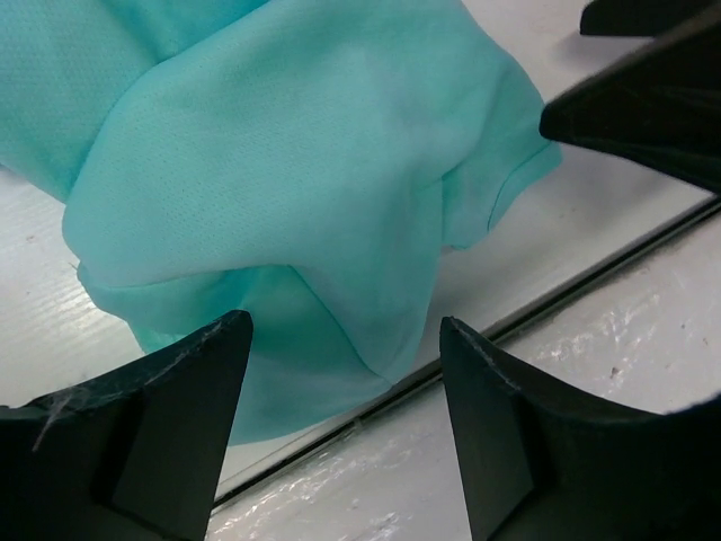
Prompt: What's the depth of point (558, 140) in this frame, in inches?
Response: 6.4 inches

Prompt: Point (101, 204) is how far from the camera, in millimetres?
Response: 131 millimetres

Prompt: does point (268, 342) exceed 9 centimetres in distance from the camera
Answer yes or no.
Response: yes

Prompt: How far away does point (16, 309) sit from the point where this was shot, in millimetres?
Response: 207 millimetres

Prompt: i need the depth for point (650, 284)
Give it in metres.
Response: 0.248 metres

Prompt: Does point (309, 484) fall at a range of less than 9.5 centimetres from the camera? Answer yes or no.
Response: no

